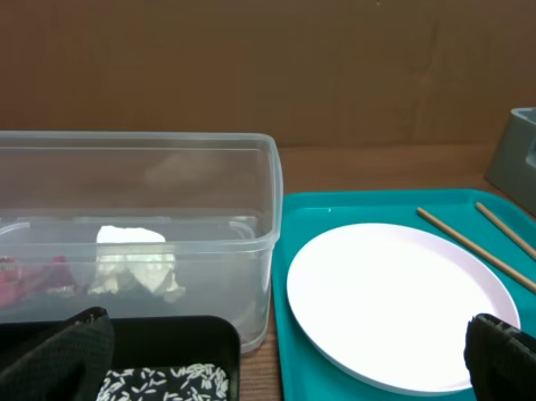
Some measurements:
**What advance is still needed to bring the fingertips level with the teal tray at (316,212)? Report lengths in metres.**
0.316

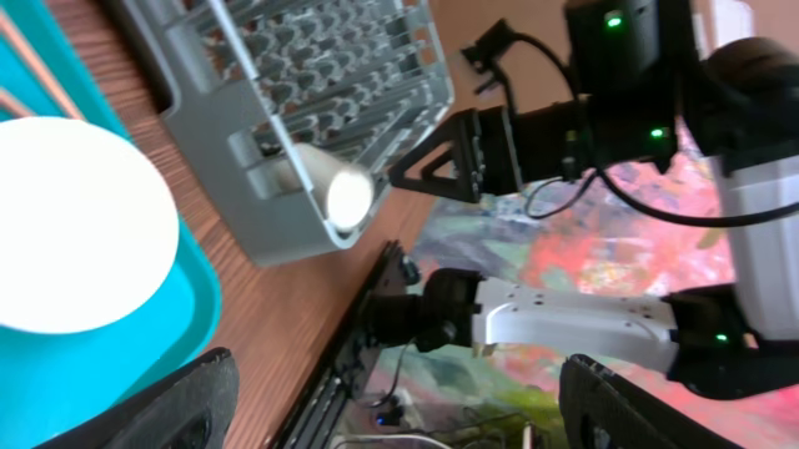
**What advance is still needed to bring the fingertips level with the teal tray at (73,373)? Report lengths in metres.**
0.115

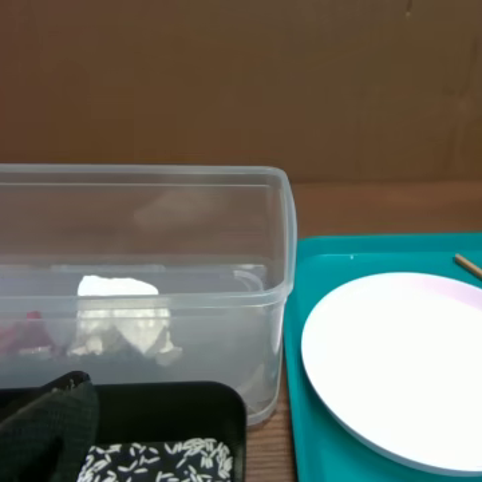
**What advance is still needed to bring the fingertips level with the teal tray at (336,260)? Report lengths in metres.**
0.317

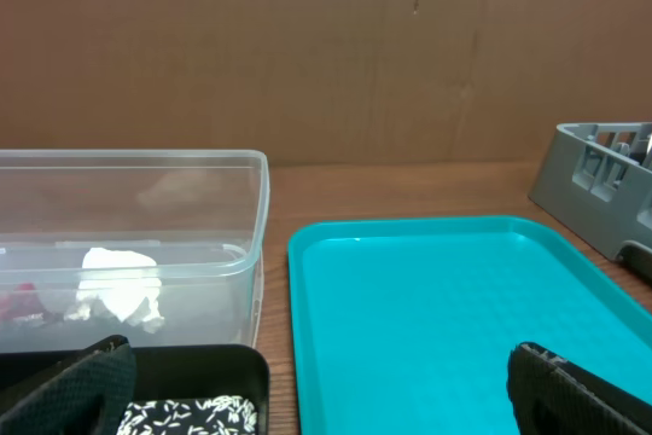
**What advance is still needed to bring the fingertips level with the teal tray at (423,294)? Report lengths in metres.**
0.225

